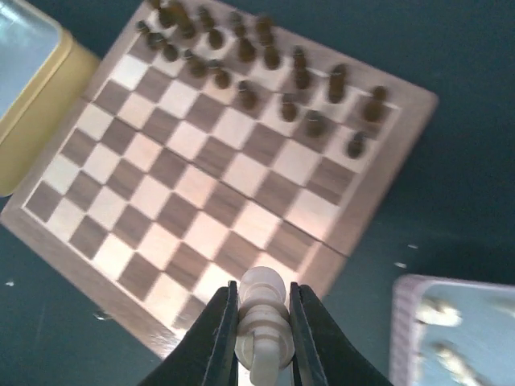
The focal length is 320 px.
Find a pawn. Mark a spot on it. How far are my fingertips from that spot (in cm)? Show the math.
Where the fingertips would meet: pixel (263, 303), depth ≈ 9.6 cm
Pawn: pixel (245, 92), depth ≈ 24.8 cm
Ahead = object depth - fingertip depth = 24.8 - 9.6 = 15.2 cm
Right of the fingertips ≈ -0.9 cm
Down from the fingertips ≈ -11.3 cm
Straight-line distance = √(ahead² + right² + down²) = √(15.2² + (-0.9)² + (-11.3)²) = 19.0 cm
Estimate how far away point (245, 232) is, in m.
0.247
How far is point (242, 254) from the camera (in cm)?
24.5
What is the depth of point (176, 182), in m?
0.267
